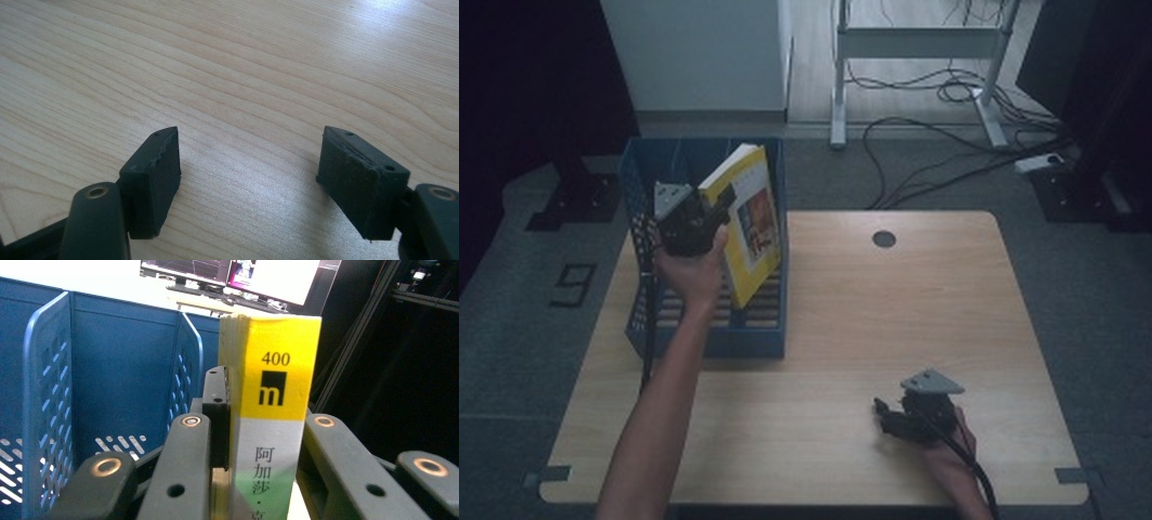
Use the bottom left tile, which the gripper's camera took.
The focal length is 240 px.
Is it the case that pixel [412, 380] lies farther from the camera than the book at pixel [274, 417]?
yes
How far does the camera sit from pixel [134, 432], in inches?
~9.6 inches
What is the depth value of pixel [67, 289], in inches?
~6.5 inches
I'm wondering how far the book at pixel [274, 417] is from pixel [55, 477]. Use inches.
~6.8 inches
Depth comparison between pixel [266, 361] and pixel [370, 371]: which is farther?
pixel [370, 371]
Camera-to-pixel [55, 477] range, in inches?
~6.3 inches
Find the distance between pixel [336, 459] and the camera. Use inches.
~2.4 inches
